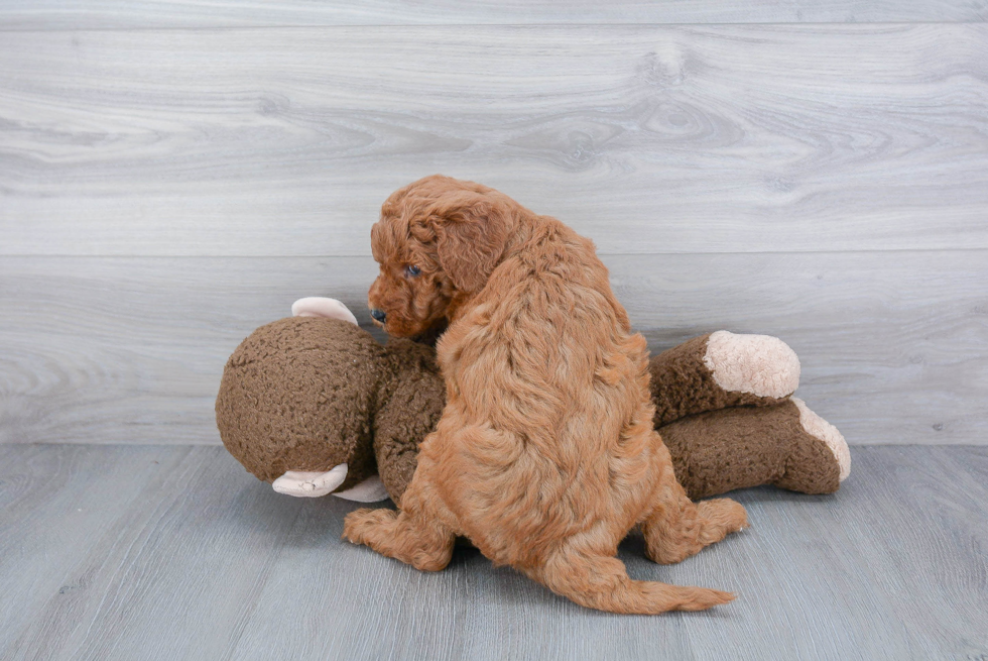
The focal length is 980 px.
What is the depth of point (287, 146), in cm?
76.3
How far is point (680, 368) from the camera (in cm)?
74.5
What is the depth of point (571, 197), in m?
0.762
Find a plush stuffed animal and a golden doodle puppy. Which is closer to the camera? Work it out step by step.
Plush stuffed animal: pixel (397, 399), depth ≈ 70.2 cm
Golden doodle puppy: pixel (528, 406), depth ≈ 60.3 cm
Compare the depths: 60.3 < 70.2
Closer to the camera: golden doodle puppy
